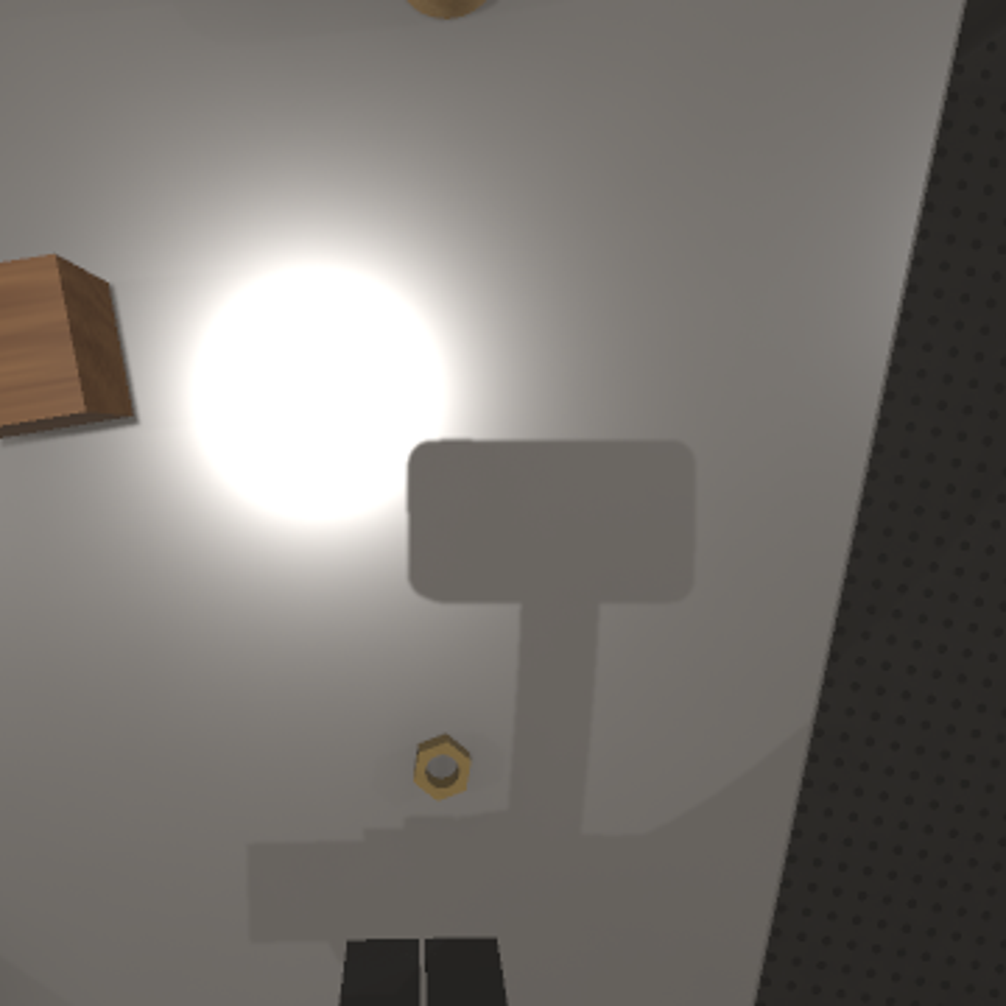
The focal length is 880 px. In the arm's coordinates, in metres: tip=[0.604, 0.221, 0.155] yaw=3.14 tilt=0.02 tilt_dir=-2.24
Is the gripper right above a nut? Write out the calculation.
Nut: pixel (454, 778)
Going straight down, the gripper lands at: (416, 792)
Offset right in the image: about 0.010 m
Offset up in the image: about 0.004 m
Image right, in the arm's axes = (cos(yaw), sin(yaw)) = (cos(3.14), sin(3.14)) = (-1.000, 0.002)
Image up, in the arm's axes = (-sin(yaw), cos(yaw)) = (-0.002, -1.000)
Move = offset right * image right + offset up * image up = 0.010 * (-1.000, 0.002) + 0.004 * (-0.002, -1.000) = (-0.010, -0.004) m
New position = tip + move = (0.604, 0.221) + (-0.010, -0.004) = (0.594, 0.217) m
Distance to move = sqrt((-0.010)^2 + (-0.004)^2) = 0.011 m
Lined up (within 0.02 m)? 0.011 < 0.02, so yes
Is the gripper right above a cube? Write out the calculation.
Cube: pixel (15, 347)
Going straight down, the gripper lands at: (416, 792)
Offset right in the image: about -0.079 m
Offset up in the image: about 0.107 m
Image right, in the arm's axes = (cos(yaw), sin(yaw)) = (cos(3.14), sin(3.14)) = (-1.000, 0.002)
Image up, in the arm's axes = (-sin(yaw), cos(yaw)) = (-0.002, -1.000)
Move = offset right * image right + offset up * image up = -0.079 * (-1.000, 0.002) + 0.107 * (-0.002, -1.000) = (0.079, -0.107) m
New position = tip + move = (0.604, 0.221) + (0.079, -0.107) = (0.683, 0.114) m
Distance to move = sqrt(0.079^2 + (-0.107)^2) = 0.133 m
Lined up (within 0.02 m)? 0.133 >= 0.02, so no
